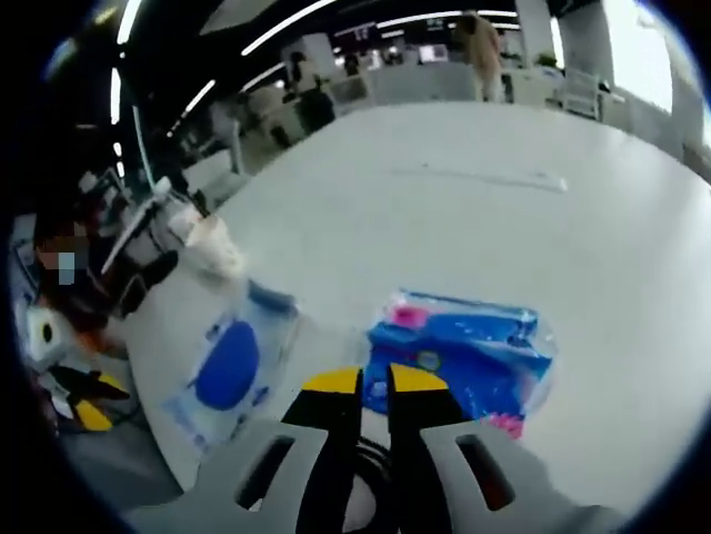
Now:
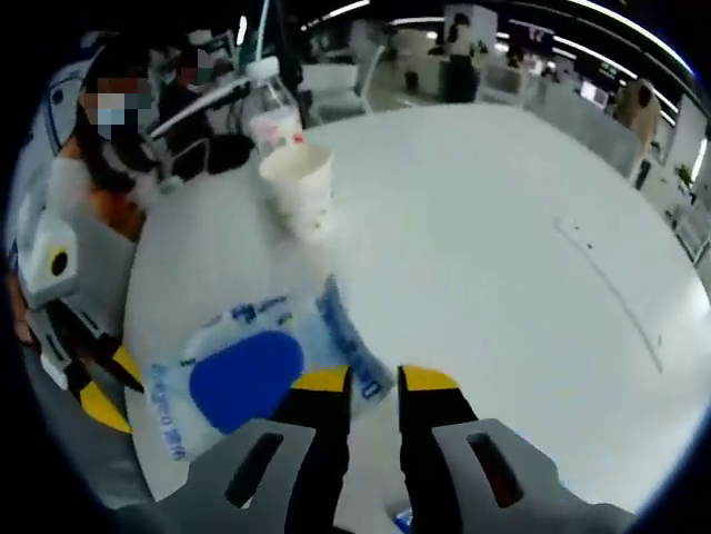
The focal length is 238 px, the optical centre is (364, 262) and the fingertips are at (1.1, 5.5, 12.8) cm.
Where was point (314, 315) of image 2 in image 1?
[252, 303]
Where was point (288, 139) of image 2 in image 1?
[195, 222]
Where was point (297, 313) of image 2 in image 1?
[241, 309]
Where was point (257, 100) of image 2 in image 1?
[166, 209]
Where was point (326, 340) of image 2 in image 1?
[264, 313]
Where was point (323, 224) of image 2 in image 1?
[237, 260]
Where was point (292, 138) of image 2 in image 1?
[197, 220]
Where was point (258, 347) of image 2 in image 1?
[227, 340]
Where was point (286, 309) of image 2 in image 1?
[234, 312]
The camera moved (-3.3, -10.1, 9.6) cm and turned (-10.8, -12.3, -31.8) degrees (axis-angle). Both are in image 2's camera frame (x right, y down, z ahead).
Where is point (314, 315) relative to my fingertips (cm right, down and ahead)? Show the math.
Same point in image 1: (252, 303)
Lens distortion: small
With the camera's turn undone = (252, 303) rotated by (10.8, 12.3, 31.8) degrees = (314, 211)
Parallax in y = 211 - 315 = -104 px
Pixels from centre = 211 - 262 = -51 px
Depth = (focal length * move down - pixels from centre * move ahead) / parallax = (238 * (-10.1) - (-51) * 9.6) / (-104) = (-2403.8 - (-489.6)) / (-104) = -1914.2 / (-104) = 18.4 cm
Right of the camera: about -4.0 cm
Down from the camera: about 4.2 cm
Offset = (right, down, depth) - fingertips = (-4.0, 4.2, 18.4) - (1.1, 5.5, 12.8) = (-5.1, -1.3, 5.6) cm
Between the fingers? no
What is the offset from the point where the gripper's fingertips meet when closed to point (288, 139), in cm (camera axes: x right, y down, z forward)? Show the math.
Same point in image 1: (195, 222)
Lens distortion: too large to triangulate
Depth by eye: about 20.5 cm
Right of the camera: about -7.6 cm
Down from the camera: about -12.2 cm
Offset = (right, down, depth) - fingertips = (-7.6, -12.2, 20.5) - (1.1, 5.5, 12.8) = (-8.7, -17.7, 7.7) cm
Between the fingers? no
